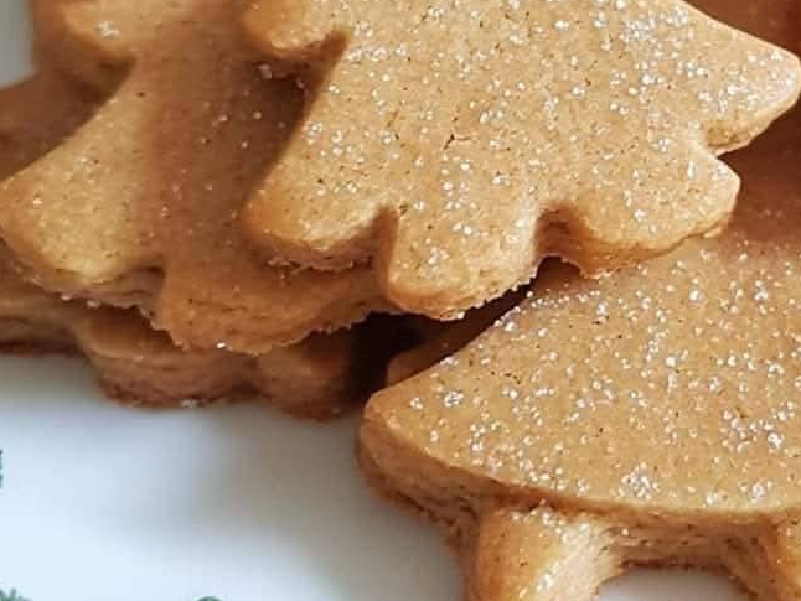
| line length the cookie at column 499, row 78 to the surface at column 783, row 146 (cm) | 3.7 |
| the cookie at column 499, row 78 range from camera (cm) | 26.2 |
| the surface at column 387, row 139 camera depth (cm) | 25.9 |
